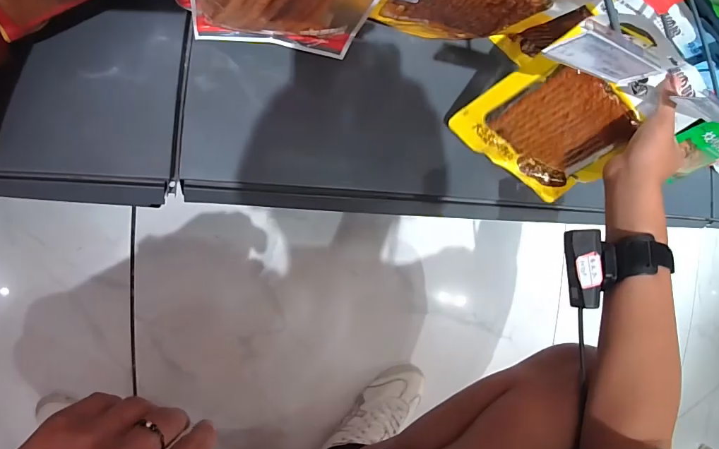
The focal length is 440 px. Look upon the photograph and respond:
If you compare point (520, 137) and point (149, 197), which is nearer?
point (149, 197)

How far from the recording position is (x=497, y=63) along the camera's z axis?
55.5 centimetres

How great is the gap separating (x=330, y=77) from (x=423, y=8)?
12.8 centimetres

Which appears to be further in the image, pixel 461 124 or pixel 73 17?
pixel 461 124

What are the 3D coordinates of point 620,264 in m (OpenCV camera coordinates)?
(0.232, 0.037, 0.331)

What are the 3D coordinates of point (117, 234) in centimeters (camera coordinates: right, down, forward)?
(-33.2, 1.6, 53.5)

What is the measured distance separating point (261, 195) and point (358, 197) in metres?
0.111

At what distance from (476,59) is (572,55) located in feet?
1.125

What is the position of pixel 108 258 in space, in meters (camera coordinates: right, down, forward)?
(-0.343, 0.051, 0.527)

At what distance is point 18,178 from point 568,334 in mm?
984

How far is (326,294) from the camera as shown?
2.164ft

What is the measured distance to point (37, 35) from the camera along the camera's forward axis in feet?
1.098

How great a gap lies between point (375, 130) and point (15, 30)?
400mm

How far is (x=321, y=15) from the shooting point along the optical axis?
35.8 centimetres

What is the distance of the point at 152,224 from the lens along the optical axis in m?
0.552

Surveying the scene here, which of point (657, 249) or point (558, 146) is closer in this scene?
point (657, 249)

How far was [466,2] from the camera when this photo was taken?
0.368 meters

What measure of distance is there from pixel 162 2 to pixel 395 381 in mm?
632

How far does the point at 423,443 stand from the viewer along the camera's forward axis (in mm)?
441

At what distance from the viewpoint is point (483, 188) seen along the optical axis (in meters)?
0.551

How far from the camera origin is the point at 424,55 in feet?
1.663

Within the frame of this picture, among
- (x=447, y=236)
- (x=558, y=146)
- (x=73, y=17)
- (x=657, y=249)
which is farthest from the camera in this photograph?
(x=447, y=236)

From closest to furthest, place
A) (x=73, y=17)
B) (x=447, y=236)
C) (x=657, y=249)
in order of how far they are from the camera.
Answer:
(x=657, y=249)
(x=73, y=17)
(x=447, y=236)
